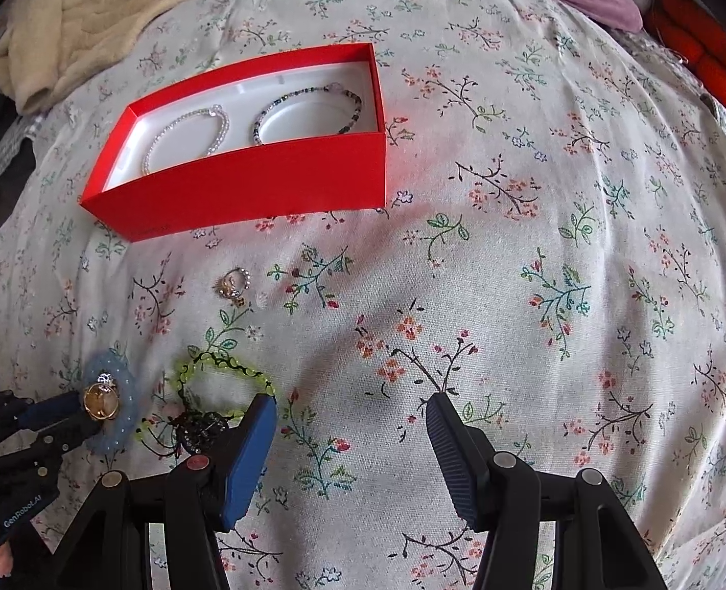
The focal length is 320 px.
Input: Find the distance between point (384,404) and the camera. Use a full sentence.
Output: Point (384,404) is at a depth of 5.3 inches.
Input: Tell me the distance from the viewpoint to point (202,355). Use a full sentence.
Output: The estimated depth of point (202,355) from the camera is 5.8 inches.
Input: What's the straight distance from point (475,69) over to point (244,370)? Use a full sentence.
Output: Going straight from point (475,69) to point (244,370) covers 10.8 inches.
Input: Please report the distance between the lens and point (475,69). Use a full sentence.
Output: From the viewpoint of this photo, point (475,69) is 7.8 inches away.
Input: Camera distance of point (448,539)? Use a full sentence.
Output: The picture puts point (448,539) at a depth of 4.2 inches.
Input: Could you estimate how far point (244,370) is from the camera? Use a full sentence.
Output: The picture puts point (244,370) at a depth of 5.7 inches.
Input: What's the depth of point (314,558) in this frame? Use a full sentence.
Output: From the viewpoint of this photo, point (314,558) is 4.3 inches away.
